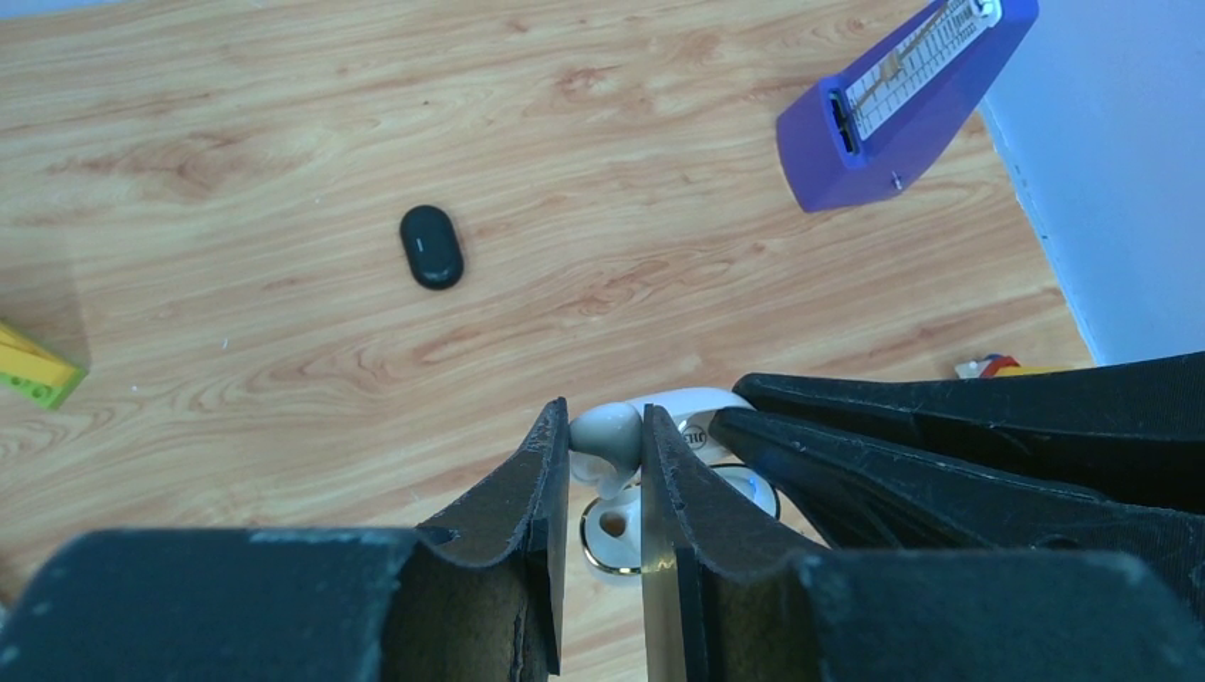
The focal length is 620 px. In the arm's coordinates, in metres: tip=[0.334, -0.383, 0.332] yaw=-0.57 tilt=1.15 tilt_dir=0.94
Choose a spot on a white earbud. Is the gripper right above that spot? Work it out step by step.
White earbud: at (597, 441)
Going straight down, the gripper lands at: (607, 418)
Error right in the image ≈ -0.003 m
Error up in the image ≈ -0.005 m
Image right, in the arm's axes = (cos(yaw), sin(yaw)) = (cos(-0.57), sin(-0.57)) = (0.842, -0.540)
Image up, in the arm's axes = (-sin(yaw), cos(yaw)) = (0.540, 0.842)
Move = error right · image right + error up · image up = -0.003 · (0.842, -0.540) + (-0.005) · (0.540, 0.842) = (-0.005, -0.003) m
Target = tip + move = (0.334, -0.383) + (-0.005, -0.003) = (0.329, -0.386) m
Length of the move = √((-0.005)² + (-0.003)²) = 0.006 m
Lined up (within 0.02 m)? 0.006 < 0.02, so yes
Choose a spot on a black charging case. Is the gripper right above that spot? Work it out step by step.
Black charging case: at (429, 246)
Going straight down, the gripper lands at: (607, 418)
Error right in the image ≈ -0.094 m
Error up in the image ≈ 0.163 m
Image right, in the arm's axes = (cos(yaw), sin(yaw)) = (cos(-0.57), sin(-0.57)) = (0.842, -0.540)
Image up, in the arm's axes = (-sin(yaw), cos(yaw)) = (0.540, 0.842)
Move = error right · image right + error up · image up = -0.094 · (0.842, -0.540) + 0.163 · (0.540, 0.842) = (0.009, 0.188) m
Target = tip + move = (0.334, -0.383) + (0.009, 0.188) = (0.343, -0.195) m
Length of the move = √(0.009² + 0.188²) = 0.188 m
Lined up (within 0.02 m)? 0.188 ≥ 0.02, so no
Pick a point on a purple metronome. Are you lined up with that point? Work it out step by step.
Purple metronome: at (911, 107)
Going straight down, the gripper lands at: (607, 418)
Error right in the image ≈ 0.233 m
Error up in the image ≈ 0.247 m
Image right, in the arm's axes = (cos(yaw), sin(yaw)) = (cos(-0.57), sin(-0.57)) = (0.842, -0.540)
Image up, in the arm's axes = (-sin(yaw), cos(yaw)) = (0.540, 0.842)
Move = error right · image right + error up · image up = 0.233 · (0.842, -0.540) + 0.247 · (0.540, 0.842) = (0.330, 0.082) m
Target = tip + move = (0.334, -0.383) + (0.330, 0.082) = (0.664, -0.301) m
Length of the move = √(0.330² + 0.082²) = 0.340 m
Lined up (within 0.02 m)? 0.340 ≥ 0.02, so no
